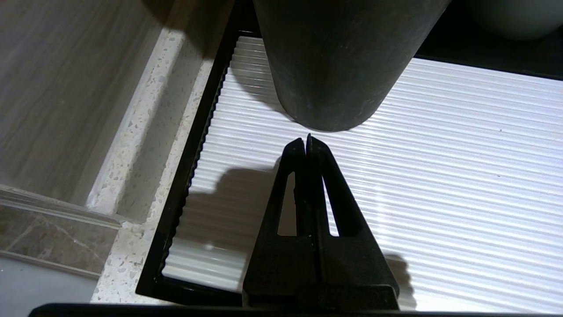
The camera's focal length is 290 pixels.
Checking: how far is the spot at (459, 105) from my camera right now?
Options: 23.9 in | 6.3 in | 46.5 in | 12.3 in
6.3 in
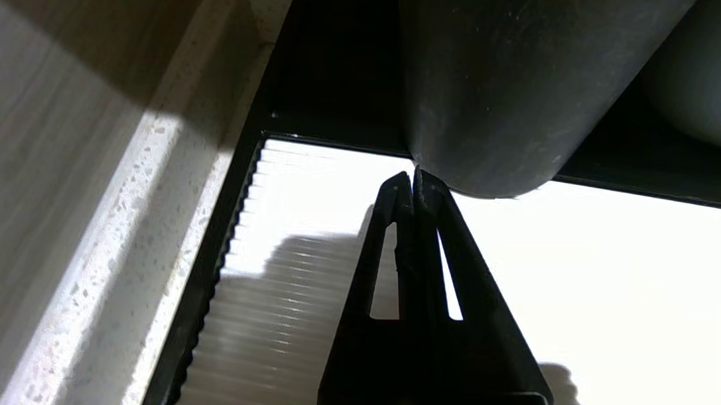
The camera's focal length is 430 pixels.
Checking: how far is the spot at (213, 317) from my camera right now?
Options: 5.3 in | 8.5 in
5.3 in
